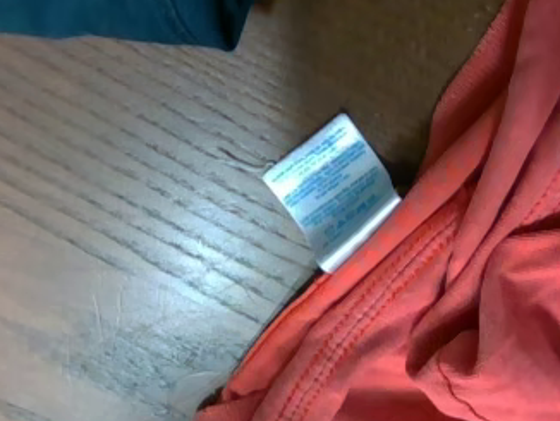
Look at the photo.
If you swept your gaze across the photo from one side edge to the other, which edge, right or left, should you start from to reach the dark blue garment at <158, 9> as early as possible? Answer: left
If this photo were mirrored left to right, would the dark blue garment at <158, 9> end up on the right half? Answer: yes
